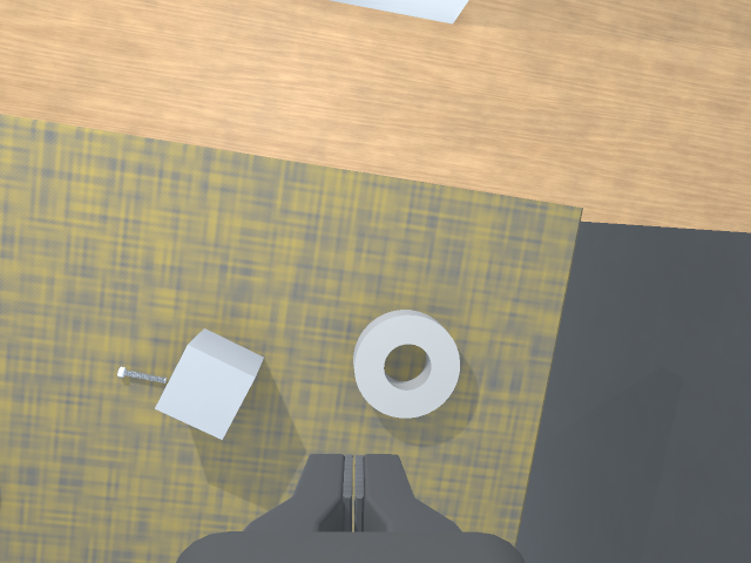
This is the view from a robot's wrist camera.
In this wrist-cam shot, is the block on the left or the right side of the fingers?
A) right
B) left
B) left
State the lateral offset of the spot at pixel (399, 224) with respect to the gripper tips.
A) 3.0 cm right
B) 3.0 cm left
A) 3.0 cm right
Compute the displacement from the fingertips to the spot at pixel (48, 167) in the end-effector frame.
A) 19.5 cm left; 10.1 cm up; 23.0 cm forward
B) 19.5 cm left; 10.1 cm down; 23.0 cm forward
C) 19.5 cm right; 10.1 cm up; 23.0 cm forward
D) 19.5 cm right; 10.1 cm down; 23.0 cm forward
A) 19.5 cm left; 10.1 cm up; 23.0 cm forward
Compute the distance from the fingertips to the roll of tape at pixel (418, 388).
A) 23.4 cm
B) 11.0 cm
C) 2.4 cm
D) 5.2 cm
A) 23.4 cm
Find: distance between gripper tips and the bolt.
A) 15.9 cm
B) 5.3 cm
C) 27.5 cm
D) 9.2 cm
C) 27.5 cm
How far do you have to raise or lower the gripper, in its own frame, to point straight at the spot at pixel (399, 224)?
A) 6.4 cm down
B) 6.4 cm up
B) 6.4 cm up
